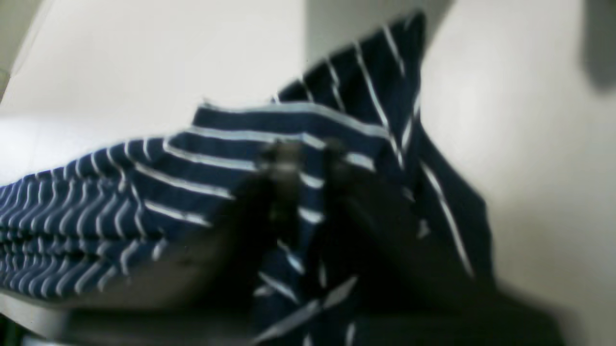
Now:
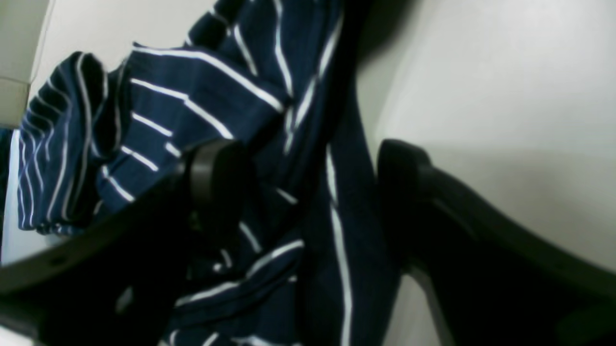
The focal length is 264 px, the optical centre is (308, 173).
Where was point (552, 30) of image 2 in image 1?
[453, 160]
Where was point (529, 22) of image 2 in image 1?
[444, 153]
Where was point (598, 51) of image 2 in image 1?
[472, 176]
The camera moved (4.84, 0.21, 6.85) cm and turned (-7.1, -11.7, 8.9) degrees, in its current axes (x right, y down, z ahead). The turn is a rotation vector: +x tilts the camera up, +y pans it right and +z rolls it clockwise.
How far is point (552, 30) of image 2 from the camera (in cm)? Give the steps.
In image 1: (453, 160)
Lens distortion: small
Corrected for the turn = (453, 160) rotated by (7.1, 11.7, -8.9) degrees = (530, 91)
Disparity in y = 91 - 30 = 61 px
Pixels from centre = 91 - 173 = -82 px
Depth = (focal length × move down - pixels from centre × move ahead) / disparity = (264 × 0.21 - (-82) × 6.85) / 61 = (55.44 - (-561.7)) / 61 = 617.14 / 61 = 10.1 cm
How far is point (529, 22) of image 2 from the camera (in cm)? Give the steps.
In image 1: (444, 153)
Lens distortion: small
Corrected for the turn = (444, 153) rotated by (7.1, 11.7, -8.9) degrees = (517, 85)
Disparity in y = 85 - 22 = 63 px
Pixels from centre = 85 - 173 = -88 px
Depth = (focal length × move down - pixels from centre × move ahead) / disparity = (264 × 0.21 - (-88) × 6.85) / 63 = (55.44 - (-602.8)) / 63 = 658.24 / 63 = 10.4 cm
